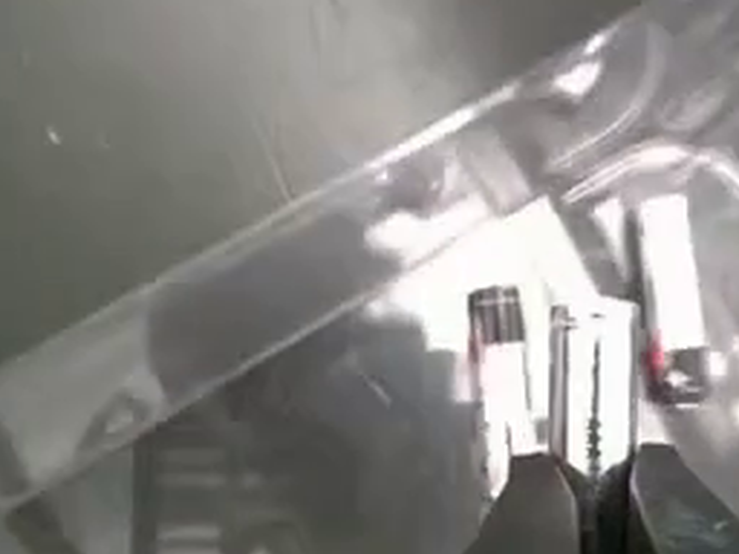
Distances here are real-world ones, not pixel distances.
[request] What is the Euclidean distance between the point at column 261, row 139 and the point at column 339, row 344?
[reply] 0.049 meters
[request] Could you work out the distance between the point at column 212, row 385 and the point at column 676, row 434?
[reply] 0.106 meters
[request] How far into the scene is the point at column 339, row 344, counting from the camera?
[reply] 0.209 meters
[request] Is the point at column 88, row 88 less than 0.3 meters from the camera?
[reply] yes
[request] Could you estimate how far the point at column 474, row 327 is from the camera?
[reply] 0.208 meters
[request] Say the depth of the point at column 212, row 385.
[reply] 0.207 meters
